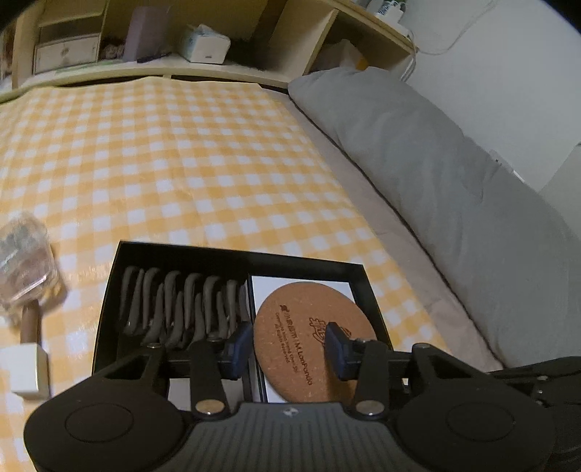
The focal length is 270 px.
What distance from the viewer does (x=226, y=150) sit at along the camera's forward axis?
1.190 feet

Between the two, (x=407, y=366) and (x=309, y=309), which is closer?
(x=407, y=366)

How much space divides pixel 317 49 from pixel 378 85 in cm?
18.6

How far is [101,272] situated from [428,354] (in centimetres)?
25.4

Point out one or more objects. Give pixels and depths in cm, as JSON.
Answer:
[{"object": "black matt box", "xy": [232, 254], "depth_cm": 19.3}, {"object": "checked cloth", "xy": [182, 153], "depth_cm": 32.3}, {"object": "round coaster", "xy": [309, 341], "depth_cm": 17.8}]

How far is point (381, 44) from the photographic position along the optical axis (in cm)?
67.8

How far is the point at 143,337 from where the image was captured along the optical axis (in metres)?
0.150

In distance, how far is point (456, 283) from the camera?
1.226 feet

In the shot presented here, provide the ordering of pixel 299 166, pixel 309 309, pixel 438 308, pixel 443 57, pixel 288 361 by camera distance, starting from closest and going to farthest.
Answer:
pixel 288 361 < pixel 309 309 < pixel 438 308 < pixel 299 166 < pixel 443 57

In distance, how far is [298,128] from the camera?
489mm

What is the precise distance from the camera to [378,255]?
14.03 inches

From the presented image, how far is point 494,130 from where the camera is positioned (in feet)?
1.678

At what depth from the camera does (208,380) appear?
7.4 cm

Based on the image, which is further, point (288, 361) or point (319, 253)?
point (319, 253)

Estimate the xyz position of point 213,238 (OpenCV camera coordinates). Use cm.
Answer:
(-7.8, -2.6, 27.0)

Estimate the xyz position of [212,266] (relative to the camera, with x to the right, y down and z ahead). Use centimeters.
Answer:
(-5.7, 0.2, 19.4)

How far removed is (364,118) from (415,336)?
1.348ft

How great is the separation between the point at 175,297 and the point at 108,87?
479 mm
